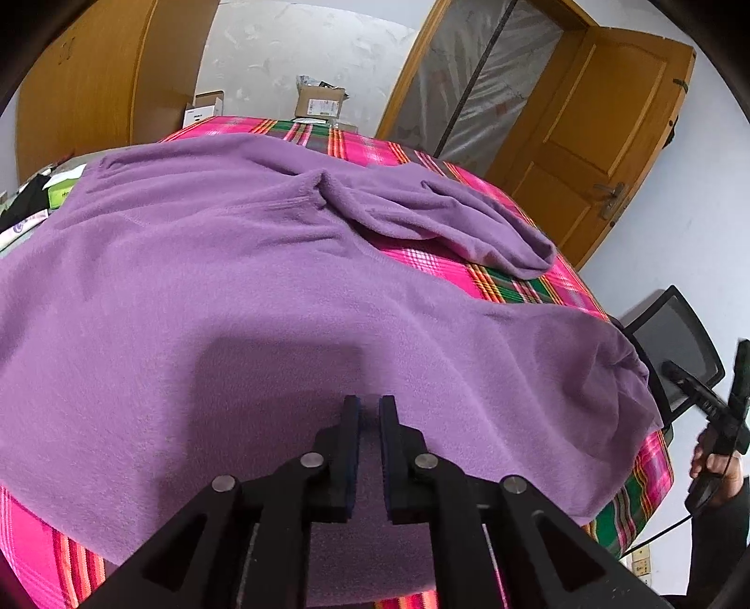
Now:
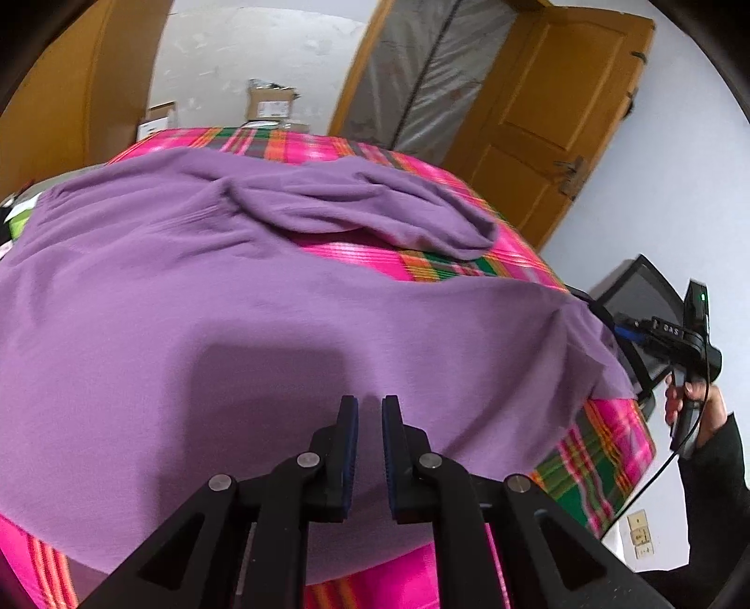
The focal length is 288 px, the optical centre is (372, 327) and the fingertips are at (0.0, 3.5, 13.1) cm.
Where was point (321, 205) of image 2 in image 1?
[403, 211]
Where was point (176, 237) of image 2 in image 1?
[255, 222]
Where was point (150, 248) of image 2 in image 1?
[225, 231]
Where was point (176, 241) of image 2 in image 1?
[256, 226]
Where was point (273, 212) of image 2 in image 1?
[363, 212]
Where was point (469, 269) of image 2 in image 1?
[526, 288]
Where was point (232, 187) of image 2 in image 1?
[326, 180]
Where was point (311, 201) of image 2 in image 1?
[394, 205]
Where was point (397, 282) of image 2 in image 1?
[469, 297]
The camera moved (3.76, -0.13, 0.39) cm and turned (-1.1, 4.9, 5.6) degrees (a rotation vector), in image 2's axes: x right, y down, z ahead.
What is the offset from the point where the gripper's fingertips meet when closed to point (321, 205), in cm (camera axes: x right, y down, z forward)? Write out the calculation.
Same point in image 1: (403, 211)
Lens distortion: too large to triangulate
Depth: about 20.4 cm
Right of the camera: about -3.9 cm
Down from the camera: about -9.3 cm
Offset = (right, down, depth) - fingertips = (-3.9, -9.3, 20.4) - (0.0, 3.5, 13.1) = (-3.9, -12.8, 7.3) cm
Would closing now pinch that exact spot? no
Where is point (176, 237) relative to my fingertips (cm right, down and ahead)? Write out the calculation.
Same point in image 1: (255, 222)
Lens distortion: too large to triangulate
Depth: about 15.0 cm
Right of the camera: about -12.9 cm
Down from the camera: about -5.9 cm
Offset = (right, down, depth) - fingertips = (-12.9, -5.9, 15.0) - (0.0, 3.5, 13.1) = (-12.9, -9.4, 1.9) cm
Would closing now pinch that exact spot? no
